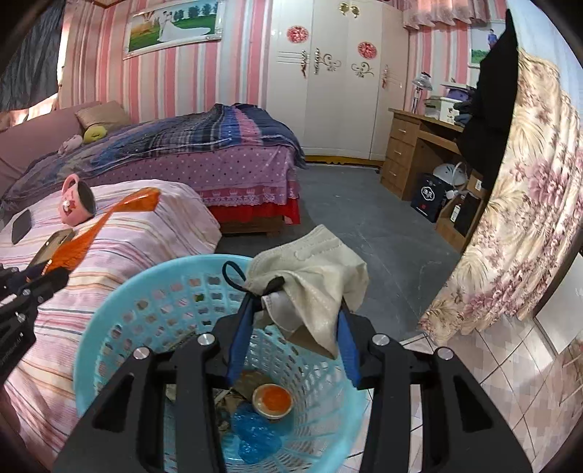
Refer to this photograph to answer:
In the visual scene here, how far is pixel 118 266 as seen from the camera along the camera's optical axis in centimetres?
22.5

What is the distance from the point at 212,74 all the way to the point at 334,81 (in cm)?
144.5

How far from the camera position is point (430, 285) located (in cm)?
90.9

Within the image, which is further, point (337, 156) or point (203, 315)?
point (337, 156)

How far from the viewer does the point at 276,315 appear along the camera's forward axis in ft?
0.357

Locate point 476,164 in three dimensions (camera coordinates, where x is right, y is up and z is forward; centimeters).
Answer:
(95.5, 38.8, 82.4)

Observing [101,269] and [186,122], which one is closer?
[101,269]

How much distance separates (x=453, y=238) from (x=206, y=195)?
1.451m

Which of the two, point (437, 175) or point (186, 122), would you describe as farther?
point (437, 175)

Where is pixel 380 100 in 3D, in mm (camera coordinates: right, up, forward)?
(989, 1541, 2012)

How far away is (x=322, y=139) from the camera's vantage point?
219.7 centimetres

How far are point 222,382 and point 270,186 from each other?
890 mm

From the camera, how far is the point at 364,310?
79.2 centimetres

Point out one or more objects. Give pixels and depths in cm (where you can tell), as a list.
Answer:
- floral curtain [510,218]
- small orange-filled cup [272,398]: 27.8 cm
- crumpled beige face mask [317,277]: 11.0 cm
- wooden desk [415,146]: 144.1 cm
- basket [146,313]: 20.4 cm

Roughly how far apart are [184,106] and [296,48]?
1.503 m

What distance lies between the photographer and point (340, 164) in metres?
2.390

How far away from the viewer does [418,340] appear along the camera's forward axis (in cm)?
66.0

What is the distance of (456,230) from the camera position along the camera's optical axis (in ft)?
3.824
